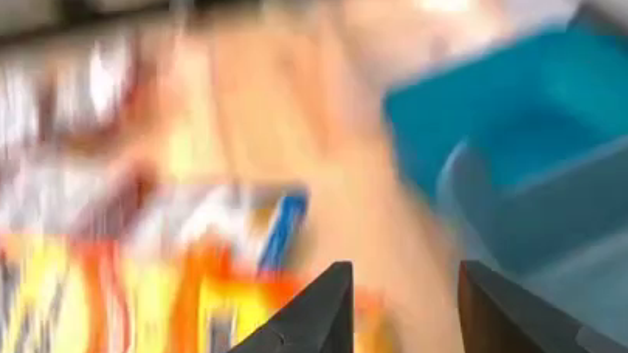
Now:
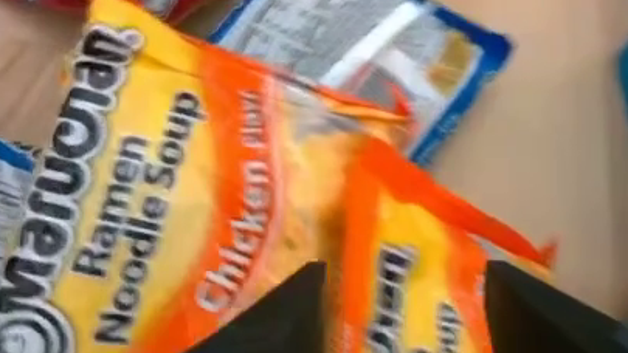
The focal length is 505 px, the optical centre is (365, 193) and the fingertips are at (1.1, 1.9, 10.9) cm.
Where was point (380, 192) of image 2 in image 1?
[200, 276]
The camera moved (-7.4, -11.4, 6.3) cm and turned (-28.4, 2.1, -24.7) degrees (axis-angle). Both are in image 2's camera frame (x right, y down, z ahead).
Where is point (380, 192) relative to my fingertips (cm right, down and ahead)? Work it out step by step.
In image 1: (200, 276)
Lens distortion: small
With the camera's turn undone = (200, 276) rotated by (28.4, -2.1, 24.7) degrees = (201, -66)
Disparity in y = -66 − 192 = -258 px
Pixels from centre = -66 − 193 = -259 px
Depth = (focal length × move down − pixels from centre × move ahead) ÷ disparity = (505 × (-11.4) − (-259) × 6.3) ÷ (-258) = (-5757 − (-1631.7)) ÷ (-258) = -4125.3 ÷ (-258) = 16.0 cm
Right of the camera = (x − centre x) × depth ÷ focal length = (380 − 365) × 16.0 ÷ 505 = 0.5 cm
Down from the camera = (y − centre y) × depth ÷ focal length = (192 − 193) × 16.0 ÷ 505 = 0.0 cm
From the fingertips = (right, down, depth) − fingertips = (0.5, 0.0, 16.0) − (1.1, 1.9, 10.9) = (-0.6, -1.9, 5.1) cm
If I closed now, would that point be between the fingertips? no
